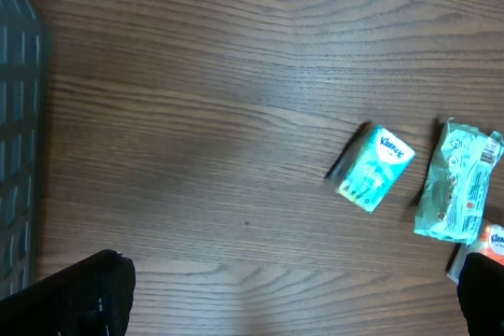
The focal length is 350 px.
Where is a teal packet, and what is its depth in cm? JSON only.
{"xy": [467, 156], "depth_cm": 34.5}
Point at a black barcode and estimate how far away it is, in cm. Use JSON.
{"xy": [491, 148], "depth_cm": 35.0}
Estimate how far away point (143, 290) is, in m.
0.340
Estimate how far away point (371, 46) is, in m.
0.335
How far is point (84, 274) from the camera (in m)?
0.079
